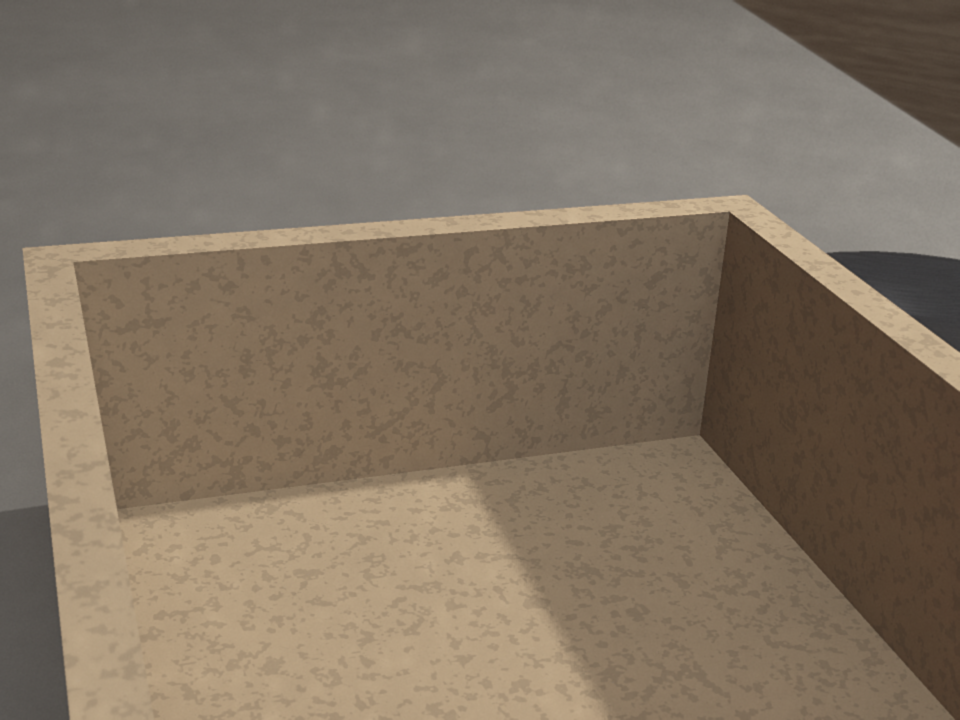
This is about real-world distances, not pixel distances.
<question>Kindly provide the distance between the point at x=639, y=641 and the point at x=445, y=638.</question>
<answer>about 4.6 cm</answer>
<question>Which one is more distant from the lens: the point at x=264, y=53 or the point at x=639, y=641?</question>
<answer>the point at x=264, y=53</answer>
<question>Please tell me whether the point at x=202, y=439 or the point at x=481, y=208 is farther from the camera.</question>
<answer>the point at x=481, y=208</answer>
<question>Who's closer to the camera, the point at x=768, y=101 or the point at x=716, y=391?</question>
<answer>the point at x=716, y=391</answer>
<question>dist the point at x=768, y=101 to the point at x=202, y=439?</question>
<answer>about 47.6 cm</answer>
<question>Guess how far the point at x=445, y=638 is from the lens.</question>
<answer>about 33.8 cm</answer>
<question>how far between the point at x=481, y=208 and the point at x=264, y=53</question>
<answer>about 25.9 cm</answer>
